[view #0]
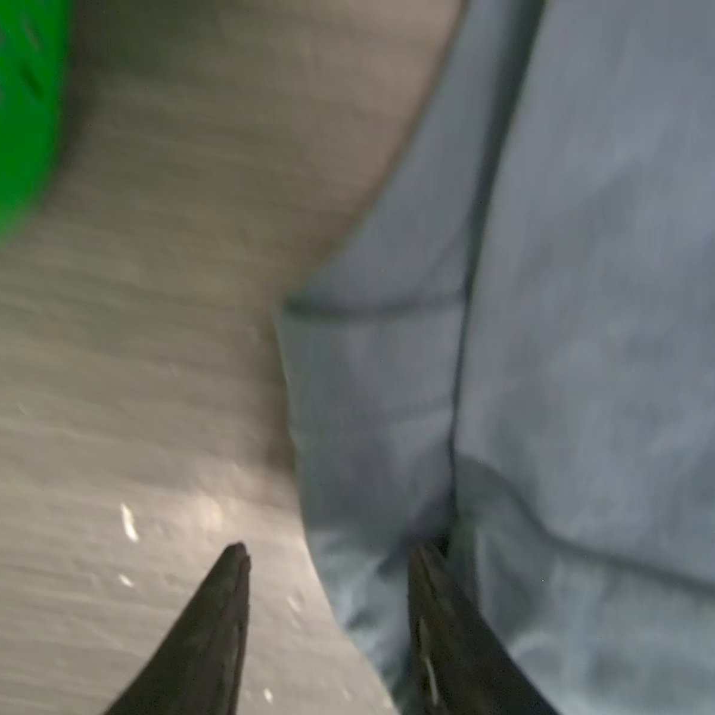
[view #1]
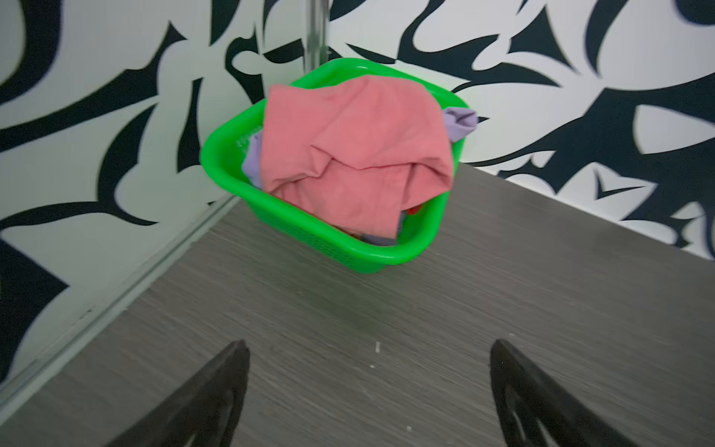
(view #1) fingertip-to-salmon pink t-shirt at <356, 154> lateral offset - left: 0.5 cm
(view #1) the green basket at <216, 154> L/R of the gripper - left
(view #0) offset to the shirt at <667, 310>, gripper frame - right: 7.8 cm, up: 5.4 cm, forward: 2.0 cm
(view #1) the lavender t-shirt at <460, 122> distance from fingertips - 35.5 cm
